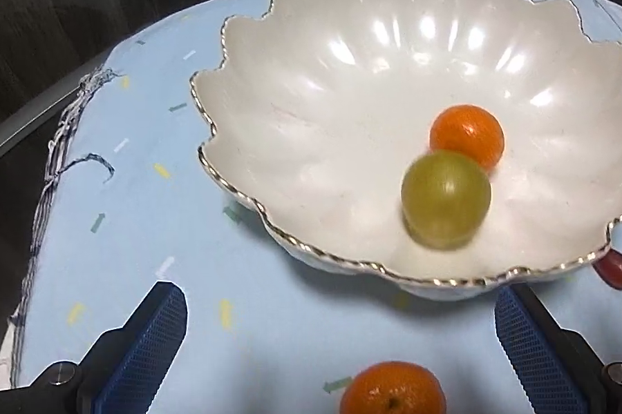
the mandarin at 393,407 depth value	15.1 cm
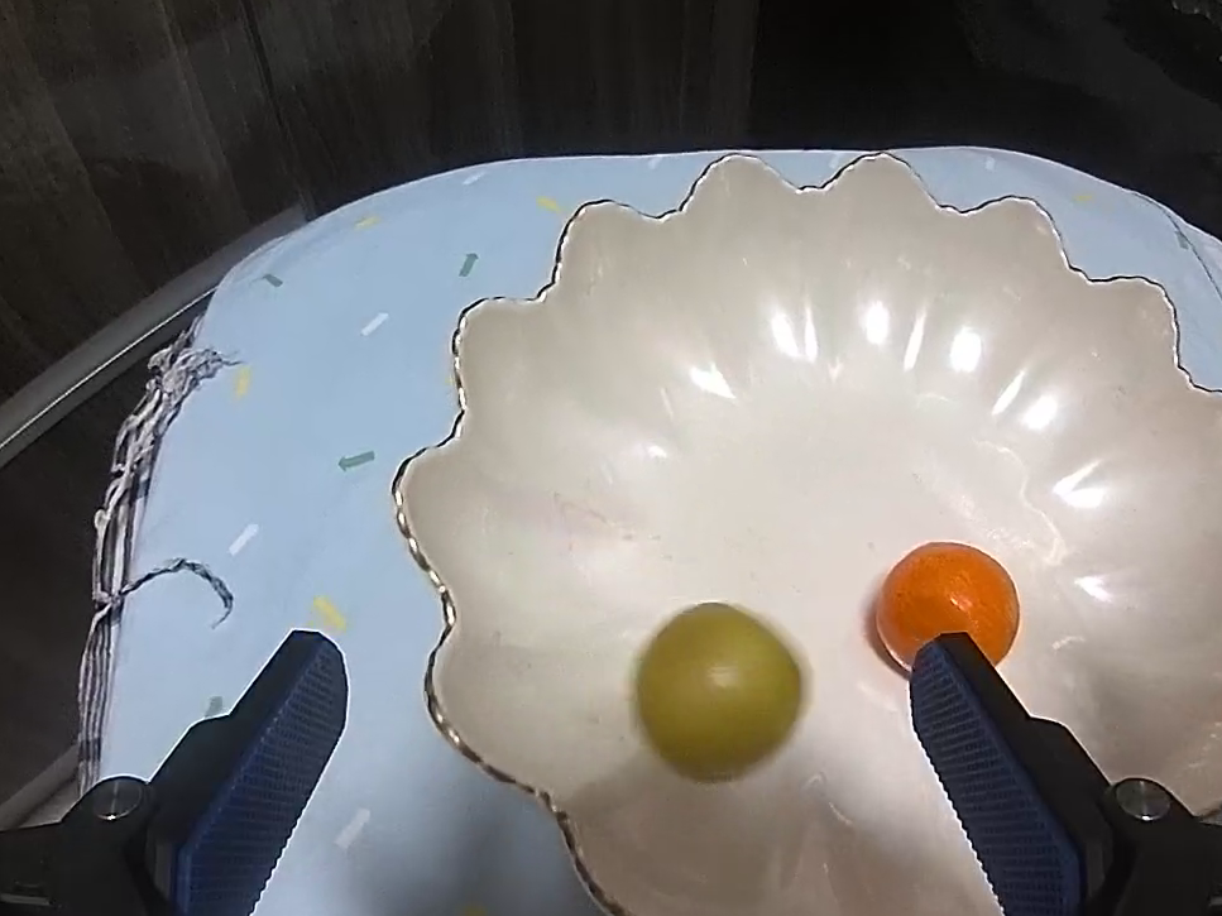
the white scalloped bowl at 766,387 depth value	29.6 cm
